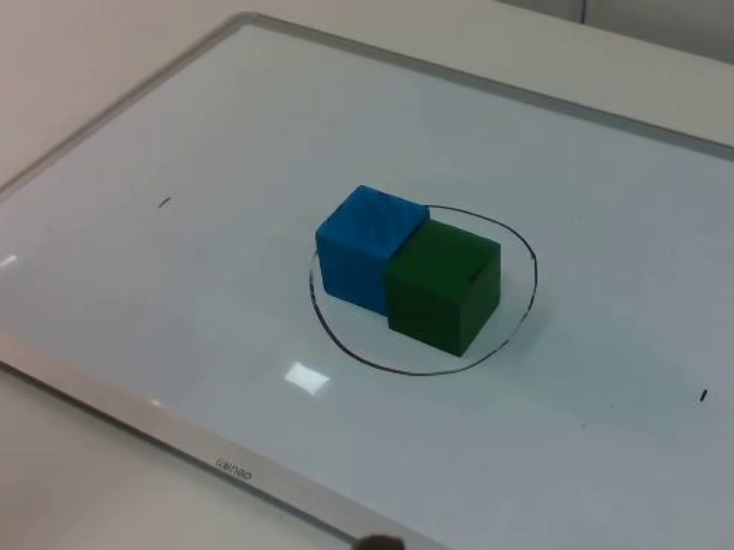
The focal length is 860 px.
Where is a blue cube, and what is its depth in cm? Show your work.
Location: (365, 241)
Endpoints: (340, 297), (387, 194)
Size in pixels = √((387 − 340)² + (297 − 194)²) = 113 px
True size ≈ 6.7 cm
Depth = focal length × true size ÷ size in pixels = 860 × 6.7 ÷ 113 = 51.0 cm
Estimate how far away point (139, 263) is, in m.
0.557
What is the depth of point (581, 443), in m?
0.456
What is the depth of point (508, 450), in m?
0.454
